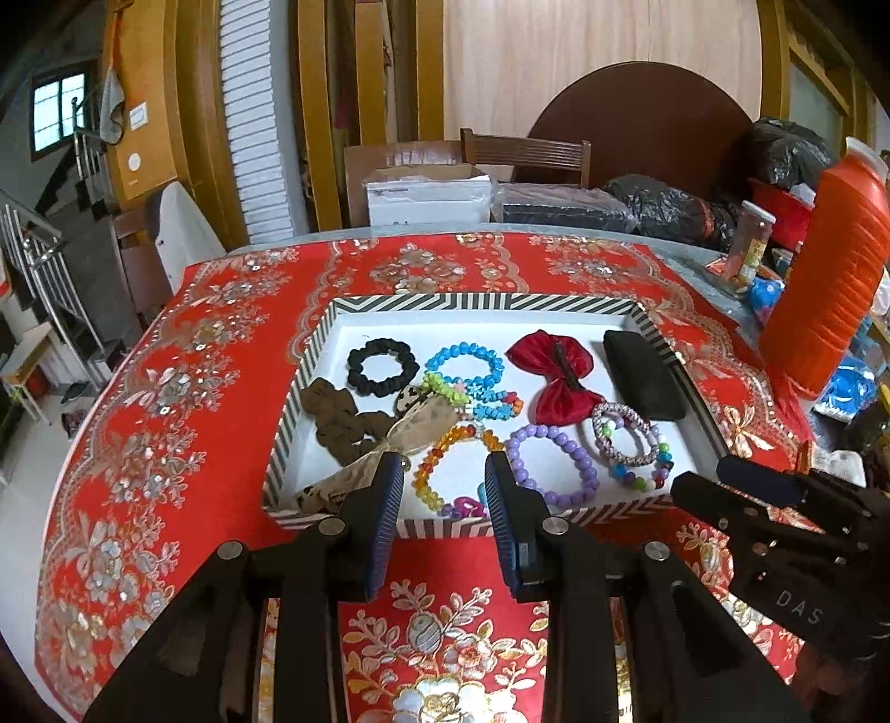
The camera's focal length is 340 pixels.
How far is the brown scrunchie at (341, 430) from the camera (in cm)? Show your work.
Actual size ≈ 4.3 cm
Edges: (323, 447), (353, 397)
Size in pixels = √((353 − 323)² + (447 − 397)²) = 58 px
Depth = focal length × actual size ÷ size in pixels = 340 × 4.3 ÷ 58 = 25.2 cm
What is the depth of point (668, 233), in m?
0.691
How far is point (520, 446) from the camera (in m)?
0.245
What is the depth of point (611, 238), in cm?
59.2
